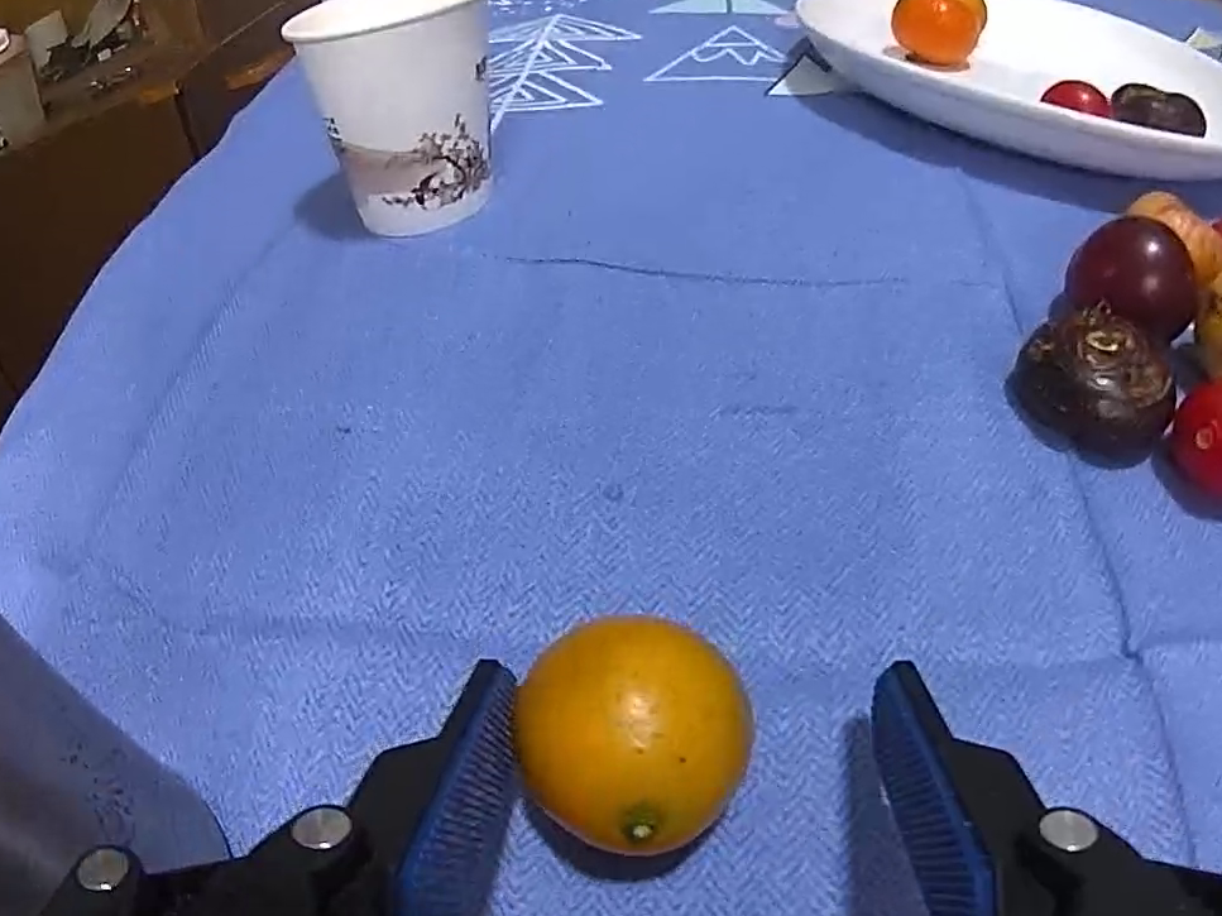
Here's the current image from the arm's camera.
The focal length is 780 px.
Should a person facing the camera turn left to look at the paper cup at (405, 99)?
no

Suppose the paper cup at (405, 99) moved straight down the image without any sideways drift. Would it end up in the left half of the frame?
yes

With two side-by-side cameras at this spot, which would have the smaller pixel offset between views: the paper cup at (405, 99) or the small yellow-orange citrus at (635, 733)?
the paper cup

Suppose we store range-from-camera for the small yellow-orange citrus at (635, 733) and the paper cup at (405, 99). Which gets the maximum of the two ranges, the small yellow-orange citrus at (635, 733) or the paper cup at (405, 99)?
the paper cup

